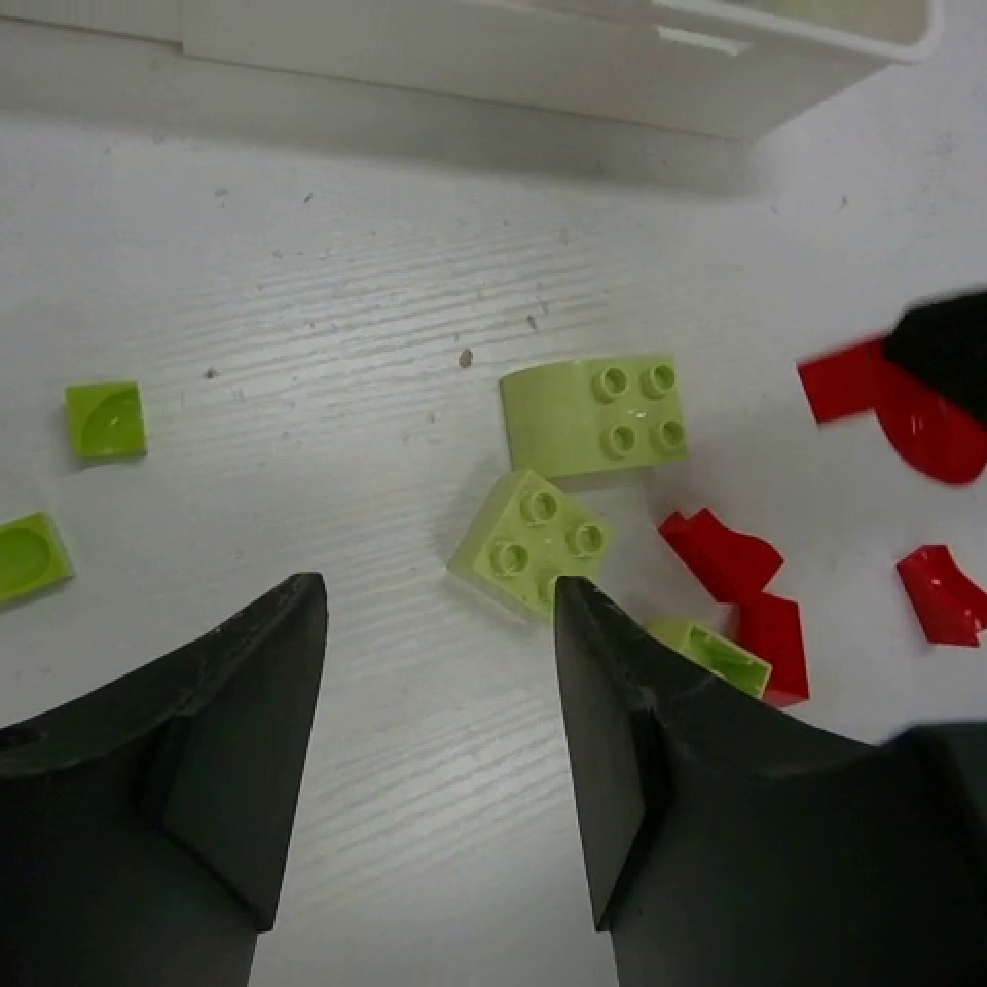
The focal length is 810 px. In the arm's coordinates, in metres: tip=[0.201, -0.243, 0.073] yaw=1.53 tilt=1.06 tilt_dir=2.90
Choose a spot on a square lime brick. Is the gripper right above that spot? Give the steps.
Square lime brick: at (103, 412)
Going straight down, the gripper lands at: (369, 598)
Offset right in the image ≈ -0.066 m
Offset up in the image ≈ 0.043 m
Image right, in the arm's axes = (cos(yaw), sin(yaw)) = (cos(1.53), sin(1.53)) = (0.041, 0.999)
Image up, in the arm's axes = (-sin(yaw), cos(yaw)) = (-0.999, 0.041)
Move = offset right × image right + offset up × image up = -0.066 × (0.041, 0.999) + 0.043 × (-0.999, 0.041) = (-0.046, -0.064) m
Target = tip + move = (0.201, -0.243) + (-0.046, -0.064) = (0.155, -0.307) m
Distance to move = √((-0.046)² + (-0.064)²) = 0.079 m
Lined up (within 0.02 m)? 0.079 ≥ 0.02, so no
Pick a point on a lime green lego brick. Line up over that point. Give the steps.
Lime green lego brick: at (21, 554)
Going straight down, the gripper lands at: (369, 598)
Offset right in the image ≈ -0.081 m
Offset up in the image ≈ 0.010 m
Image right, in the arm's axes = (cos(yaw), sin(yaw)) = (cos(1.53), sin(1.53)) = (0.041, 0.999)
Image up, in the arm's axes = (-sin(yaw), cos(yaw)) = (-0.999, 0.041)
Move = offset right × image right + offset up × image up = -0.081 × (0.041, 0.999) + 0.010 × (-0.999, 0.041) = (-0.013, -0.081) m
Target = tip + move = (0.201, -0.243) + (-0.013, -0.081) = (0.188, -0.324) m
Distance to move = √((-0.013)² + (-0.081)²) = 0.082 m
Lined up to begin with (within 0.02 m)? 0.082 ≥ 0.02, so no
